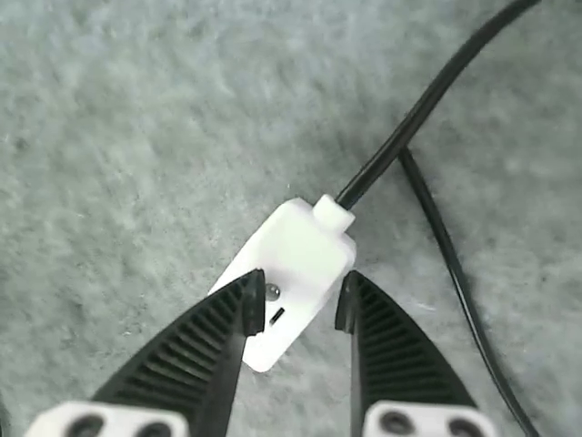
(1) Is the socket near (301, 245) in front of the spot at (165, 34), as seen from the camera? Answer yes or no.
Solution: Yes.
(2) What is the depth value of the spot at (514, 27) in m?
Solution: It's about 0.123 metres away.
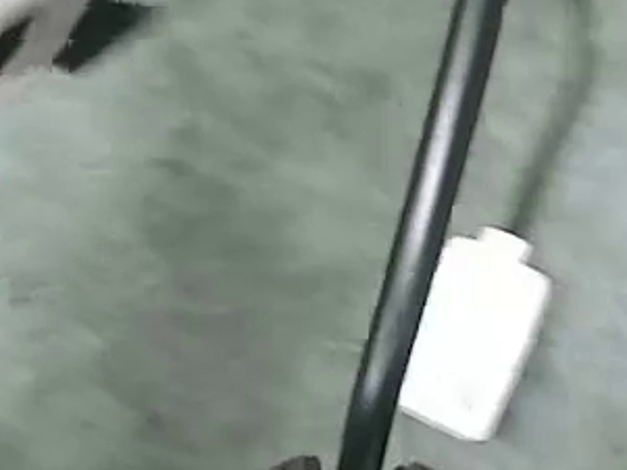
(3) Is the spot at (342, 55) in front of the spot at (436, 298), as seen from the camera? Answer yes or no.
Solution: No.
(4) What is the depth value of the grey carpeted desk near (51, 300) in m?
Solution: It's about 0.283 metres away.
